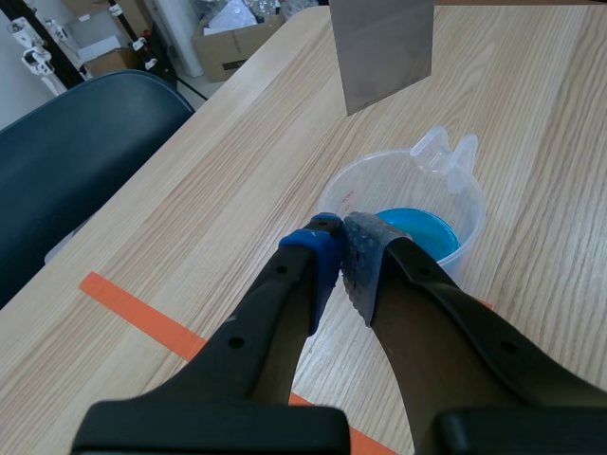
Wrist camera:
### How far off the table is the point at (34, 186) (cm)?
2.1 cm

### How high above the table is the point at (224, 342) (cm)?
19.3 cm

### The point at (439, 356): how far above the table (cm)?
17.1 cm

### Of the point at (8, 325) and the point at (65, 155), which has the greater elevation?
the point at (65, 155)

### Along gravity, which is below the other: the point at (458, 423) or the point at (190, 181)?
the point at (190, 181)

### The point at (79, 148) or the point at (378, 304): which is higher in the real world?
the point at (378, 304)

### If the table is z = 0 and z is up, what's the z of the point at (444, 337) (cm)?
17.7 cm

